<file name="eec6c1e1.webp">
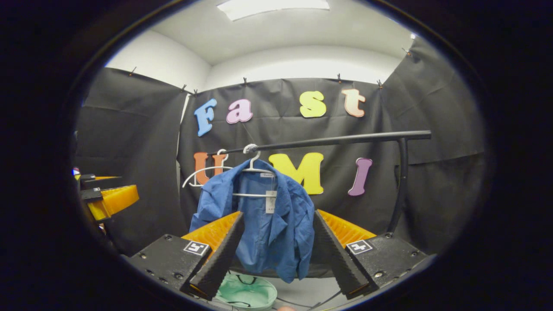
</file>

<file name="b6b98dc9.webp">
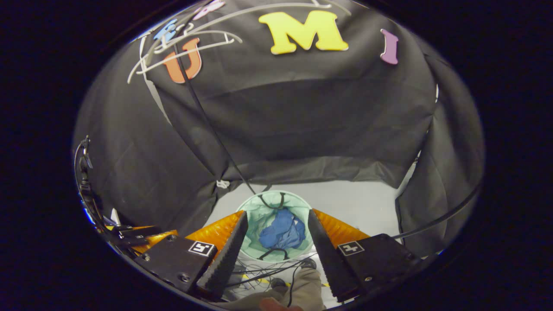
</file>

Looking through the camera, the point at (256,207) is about 0.57 m away.
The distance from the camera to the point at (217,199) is 1.11 m.
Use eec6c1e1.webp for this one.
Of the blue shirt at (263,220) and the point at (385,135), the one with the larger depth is the blue shirt at (263,220).
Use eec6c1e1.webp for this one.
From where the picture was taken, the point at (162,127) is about 0.79 m away.
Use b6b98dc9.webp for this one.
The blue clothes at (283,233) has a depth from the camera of 0.58 m.
